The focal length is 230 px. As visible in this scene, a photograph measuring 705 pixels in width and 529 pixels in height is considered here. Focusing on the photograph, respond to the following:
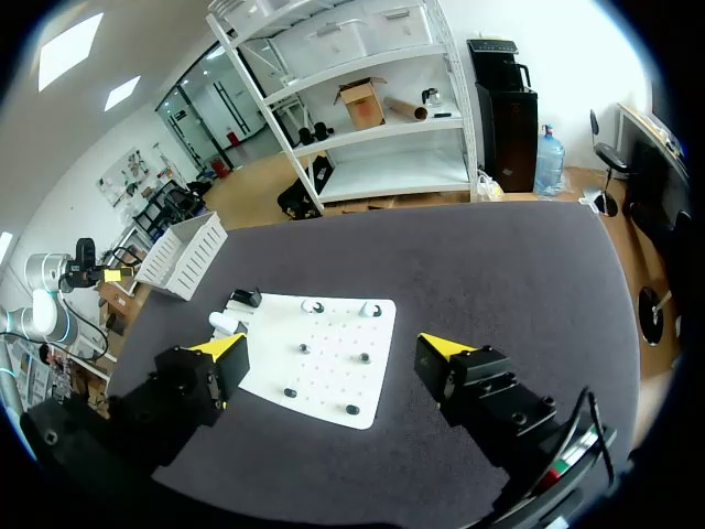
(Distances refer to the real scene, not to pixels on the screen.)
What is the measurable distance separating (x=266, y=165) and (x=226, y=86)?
64.14 inches

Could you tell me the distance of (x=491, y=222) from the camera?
0.302 metres

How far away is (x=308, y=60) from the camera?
122.5 centimetres

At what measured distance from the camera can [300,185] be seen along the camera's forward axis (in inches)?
75.88

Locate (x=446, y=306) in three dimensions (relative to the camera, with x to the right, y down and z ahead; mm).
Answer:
(129, 60, 254)

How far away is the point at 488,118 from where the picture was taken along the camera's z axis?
3.396 feet

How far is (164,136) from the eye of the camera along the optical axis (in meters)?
3.184

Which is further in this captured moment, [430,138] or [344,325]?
[430,138]

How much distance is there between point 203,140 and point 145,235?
6.953ft

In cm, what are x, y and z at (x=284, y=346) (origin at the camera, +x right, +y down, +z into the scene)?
(-7.3, 12.2, 29.5)

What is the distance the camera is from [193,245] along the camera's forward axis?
47.9 centimetres

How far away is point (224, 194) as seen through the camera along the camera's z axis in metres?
3.294

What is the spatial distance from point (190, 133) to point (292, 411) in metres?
4.961

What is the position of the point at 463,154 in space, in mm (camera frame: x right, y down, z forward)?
(914, -751, 1419)

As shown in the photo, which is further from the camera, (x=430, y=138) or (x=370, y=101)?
(x=430, y=138)

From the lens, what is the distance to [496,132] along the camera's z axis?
40.27 inches

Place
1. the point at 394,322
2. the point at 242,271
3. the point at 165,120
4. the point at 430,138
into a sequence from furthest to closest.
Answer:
the point at 165,120 → the point at 430,138 → the point at 242,271 → the point at 394,322

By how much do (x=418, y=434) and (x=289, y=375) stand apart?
0.171 m

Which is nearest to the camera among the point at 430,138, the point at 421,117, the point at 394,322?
the point at 394,322

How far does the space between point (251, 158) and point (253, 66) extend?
1.885 m

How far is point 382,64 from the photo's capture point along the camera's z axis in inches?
44.57

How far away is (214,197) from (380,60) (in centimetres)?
345.8

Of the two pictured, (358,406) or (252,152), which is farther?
(252,152)
